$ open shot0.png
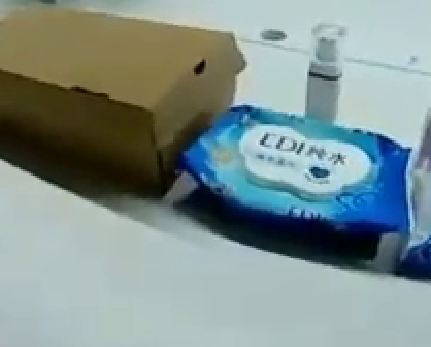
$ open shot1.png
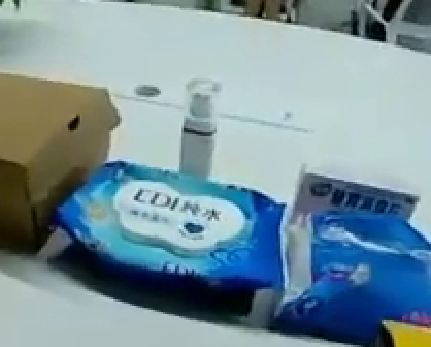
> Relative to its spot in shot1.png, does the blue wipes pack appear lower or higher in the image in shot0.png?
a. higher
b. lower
a
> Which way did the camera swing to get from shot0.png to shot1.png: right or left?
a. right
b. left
a
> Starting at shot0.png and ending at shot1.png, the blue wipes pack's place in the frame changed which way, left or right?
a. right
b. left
b
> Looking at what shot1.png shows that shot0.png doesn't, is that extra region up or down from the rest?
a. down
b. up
b
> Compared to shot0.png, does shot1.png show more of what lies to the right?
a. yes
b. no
a
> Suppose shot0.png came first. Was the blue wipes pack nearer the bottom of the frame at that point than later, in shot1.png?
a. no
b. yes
a
